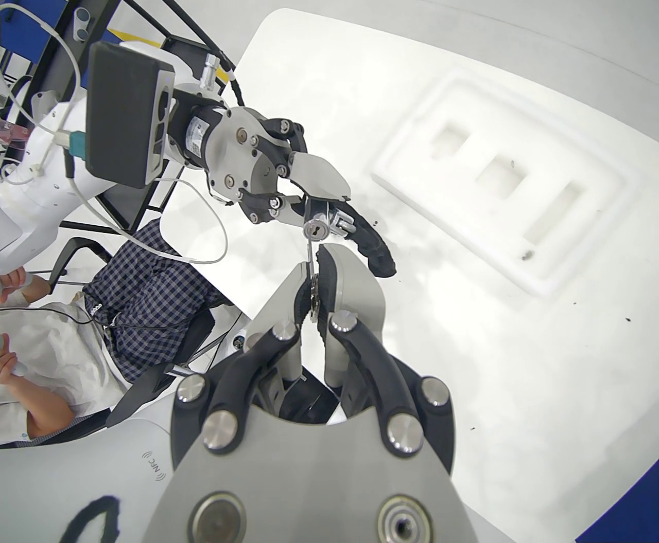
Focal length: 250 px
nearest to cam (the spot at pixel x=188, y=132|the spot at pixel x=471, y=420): spot at pixel x=188, y=132
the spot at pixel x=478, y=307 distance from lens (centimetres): 37
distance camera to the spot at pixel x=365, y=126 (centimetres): 44
